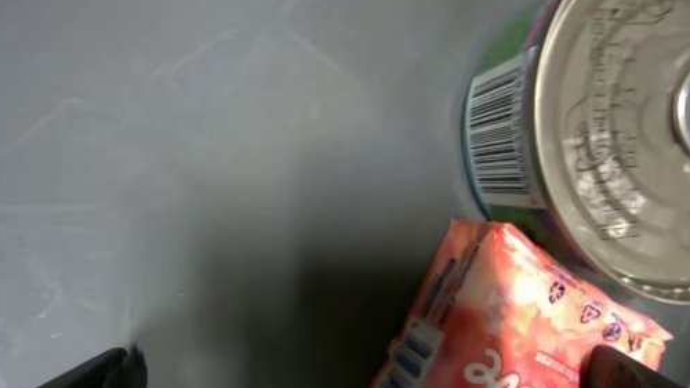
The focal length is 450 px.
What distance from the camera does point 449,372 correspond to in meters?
0.09

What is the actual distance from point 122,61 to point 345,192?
0.06m

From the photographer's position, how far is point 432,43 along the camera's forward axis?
0.11 m

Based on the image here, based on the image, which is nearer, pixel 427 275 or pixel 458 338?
pixel 458 338

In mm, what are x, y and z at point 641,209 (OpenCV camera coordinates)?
(57, 3, 84)

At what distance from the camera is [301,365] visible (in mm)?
107

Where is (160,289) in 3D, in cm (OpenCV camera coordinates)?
(-4.2, 2.2, 10.2)

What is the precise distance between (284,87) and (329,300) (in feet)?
0.17

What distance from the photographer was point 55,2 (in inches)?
3.83

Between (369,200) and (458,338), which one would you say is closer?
(458,338)

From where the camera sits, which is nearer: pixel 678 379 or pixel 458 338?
pixel 458 338

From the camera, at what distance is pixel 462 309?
0.286 ft

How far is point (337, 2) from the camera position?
10.7 cm

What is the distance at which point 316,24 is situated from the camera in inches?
4.17

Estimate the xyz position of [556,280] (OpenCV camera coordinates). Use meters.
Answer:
(0.041, 0.017, 0.084)

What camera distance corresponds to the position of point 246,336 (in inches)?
4.12

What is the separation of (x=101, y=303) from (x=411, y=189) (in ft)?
0.25

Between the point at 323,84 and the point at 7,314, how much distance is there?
86 millimetres

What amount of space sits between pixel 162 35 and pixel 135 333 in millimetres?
67

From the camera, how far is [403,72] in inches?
4.30

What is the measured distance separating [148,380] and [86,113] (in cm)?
6.1
